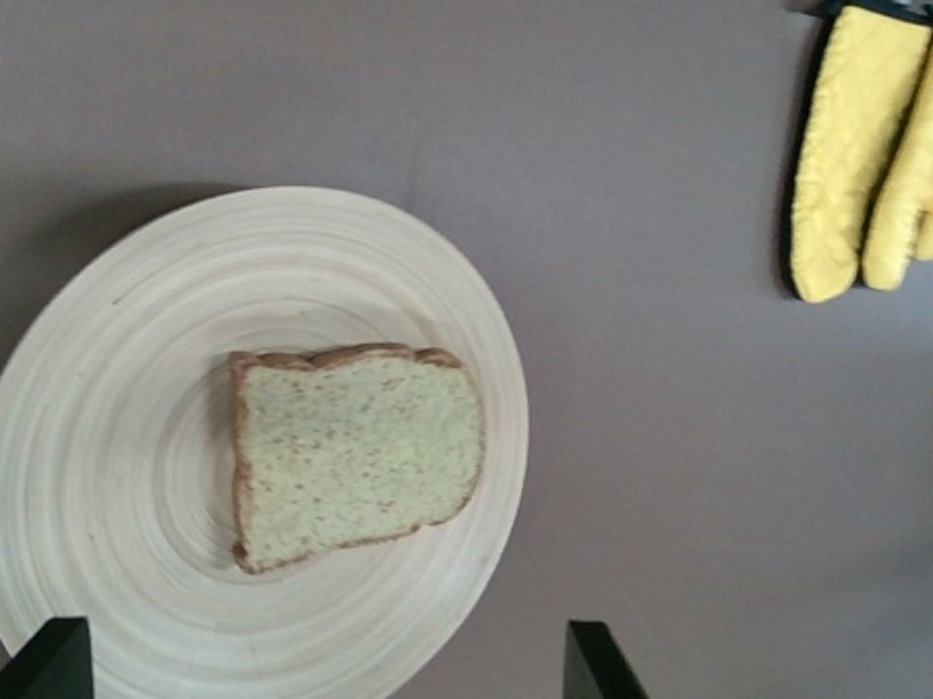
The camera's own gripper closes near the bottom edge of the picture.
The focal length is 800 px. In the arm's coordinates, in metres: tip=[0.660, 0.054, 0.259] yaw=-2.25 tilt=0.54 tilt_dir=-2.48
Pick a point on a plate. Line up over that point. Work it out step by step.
Plate: at (104, 460)
Where the gripper would land: (90, 412)
Offset right in the picture ≈ 0.005 m
Offset up in the picture ≈ -0.025 m
Picture right, in the arm's axes = (cos(yaw), sin(yaw)) = (cos(-2.25), sin(-2.25)) = (-0.628, -0.778)
Picture up, in the arm's axes = (-sin(yaw), cos(yaw)) = (0.778, -0.628)
Move = offset right × picture right + offset up × picture up = 0.005 × (-0.628, -0.778) + (-0.025) × (0.778, -0.628) = (-0.023, 0.012) m
Goal = tip + move = (0.660, 0.054) + (-0.023, 0.012) = (0.637, 0.066) m
Distance to move = √((-0.023)² + 0.012²) = 0.026 m
Lined up to begin with (within 0.02 m)? 0.026 ≥ 0.02, so no
